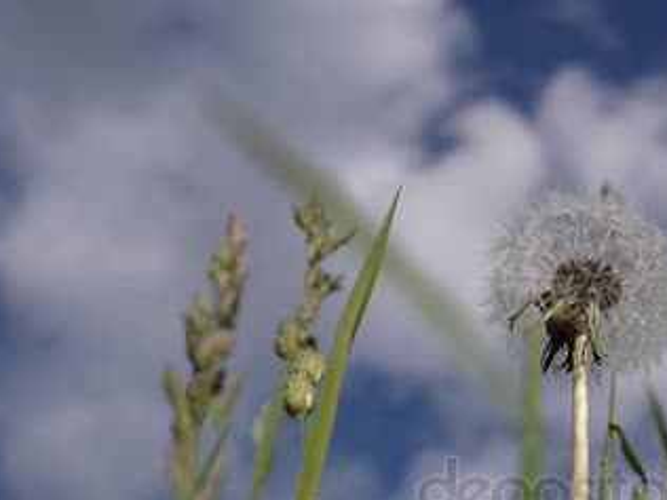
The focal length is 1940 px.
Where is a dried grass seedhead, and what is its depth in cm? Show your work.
Location: (207, 359)
Edge pixels: (180, 496), (237, 218)
Span in pixels = √((237 − 180)² + (496 − 218)²) = 284 px
Real span ≈ 6.5 cm
Depth = focal length × real span ÷ span in pixels = 1940 × 6.5 ÷ 284 = 44.4 cm
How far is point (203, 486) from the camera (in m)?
0.45
